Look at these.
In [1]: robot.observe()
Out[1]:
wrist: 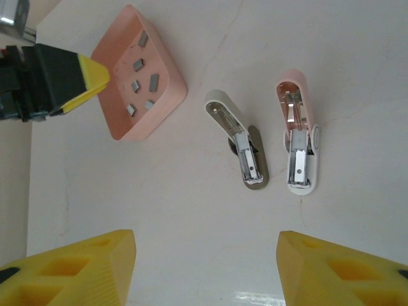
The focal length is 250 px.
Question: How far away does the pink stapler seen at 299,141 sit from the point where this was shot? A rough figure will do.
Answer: 0.23 m

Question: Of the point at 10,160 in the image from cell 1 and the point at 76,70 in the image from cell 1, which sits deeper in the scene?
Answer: The point at 10,160 in the image from cell 1

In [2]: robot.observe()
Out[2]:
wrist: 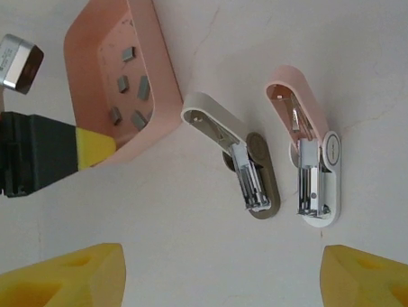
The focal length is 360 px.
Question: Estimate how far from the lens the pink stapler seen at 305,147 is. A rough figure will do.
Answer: 0.24 m

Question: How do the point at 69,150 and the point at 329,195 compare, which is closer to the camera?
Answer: The point at 329,195

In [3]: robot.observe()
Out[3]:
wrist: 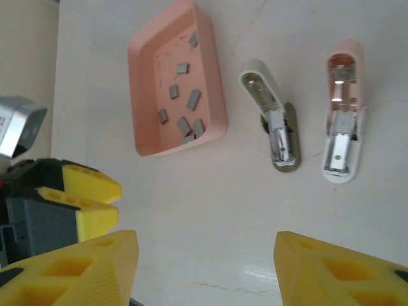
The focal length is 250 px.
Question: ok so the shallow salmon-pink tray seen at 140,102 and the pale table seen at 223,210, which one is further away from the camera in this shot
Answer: The shallow salmon-pink tray

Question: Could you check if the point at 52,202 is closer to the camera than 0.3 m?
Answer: Yes

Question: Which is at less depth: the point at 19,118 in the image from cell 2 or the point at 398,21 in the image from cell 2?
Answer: The point at 398,21 in the image from cell 2

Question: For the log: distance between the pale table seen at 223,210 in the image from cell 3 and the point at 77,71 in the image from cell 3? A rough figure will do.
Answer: 0.49 m

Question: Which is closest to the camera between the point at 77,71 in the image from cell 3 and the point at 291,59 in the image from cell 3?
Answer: The point at 291,59 in the image from cell 3

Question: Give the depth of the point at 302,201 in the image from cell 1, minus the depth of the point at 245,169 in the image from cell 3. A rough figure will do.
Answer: -0.04 m

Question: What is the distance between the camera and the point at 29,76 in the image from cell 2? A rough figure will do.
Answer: 0.31 m

